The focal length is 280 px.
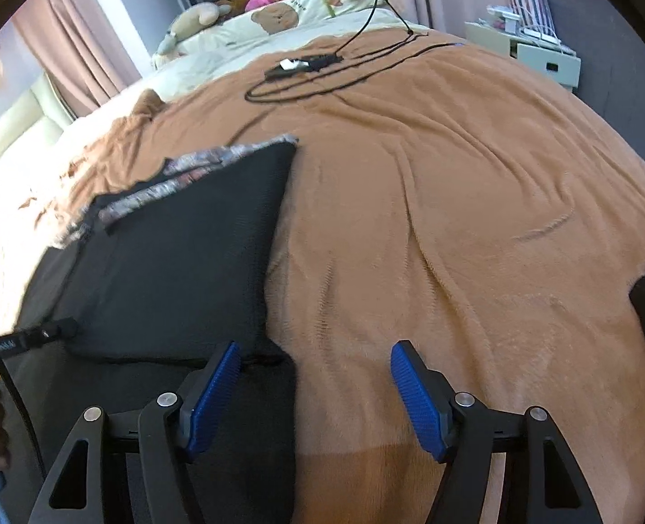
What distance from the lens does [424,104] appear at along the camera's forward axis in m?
0.250

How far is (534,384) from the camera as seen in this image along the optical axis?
0.107 metres

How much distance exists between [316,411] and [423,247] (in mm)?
113

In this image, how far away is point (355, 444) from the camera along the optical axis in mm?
117

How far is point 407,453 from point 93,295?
0.983 ft

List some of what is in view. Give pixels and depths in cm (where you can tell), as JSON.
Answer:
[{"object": "blanket", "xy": [476, 222], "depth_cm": 17.0}, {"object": "white nightstand", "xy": [540, 57]}, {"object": "grey wall", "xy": [612, 59]}]

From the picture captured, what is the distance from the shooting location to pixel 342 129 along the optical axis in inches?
10.37

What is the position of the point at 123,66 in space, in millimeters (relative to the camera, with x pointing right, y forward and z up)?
(-1116, 1075, 1146)

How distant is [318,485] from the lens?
0.108m

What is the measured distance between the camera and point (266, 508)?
101 millimetres

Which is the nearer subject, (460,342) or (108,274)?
(460,342)

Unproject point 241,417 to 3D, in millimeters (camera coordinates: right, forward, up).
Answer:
(-42, 131, -80)

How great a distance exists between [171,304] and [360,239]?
137mm

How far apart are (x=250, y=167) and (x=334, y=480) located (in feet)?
0.796

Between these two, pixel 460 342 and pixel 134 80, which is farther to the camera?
pixel 134 80

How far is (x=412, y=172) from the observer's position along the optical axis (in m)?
0.210

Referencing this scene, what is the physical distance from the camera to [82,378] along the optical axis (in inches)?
6.67

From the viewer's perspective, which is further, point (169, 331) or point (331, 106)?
point (331, 106)
